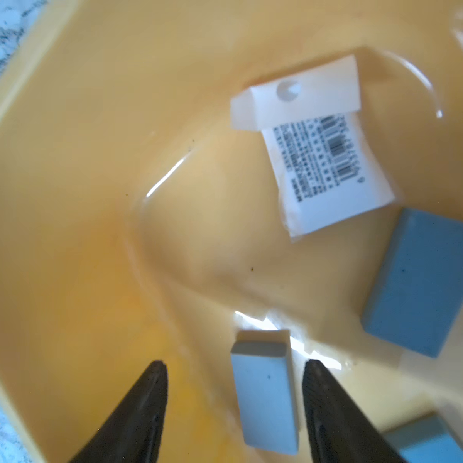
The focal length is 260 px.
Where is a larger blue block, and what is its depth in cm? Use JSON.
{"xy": [426, 280], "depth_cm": 8.5}
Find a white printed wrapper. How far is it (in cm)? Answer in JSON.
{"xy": [325, 168], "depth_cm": 8.7}
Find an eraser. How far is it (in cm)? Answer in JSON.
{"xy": [266, 394], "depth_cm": 11.1}
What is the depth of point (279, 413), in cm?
11.1
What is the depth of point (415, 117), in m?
0.087
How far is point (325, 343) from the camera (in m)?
0.108
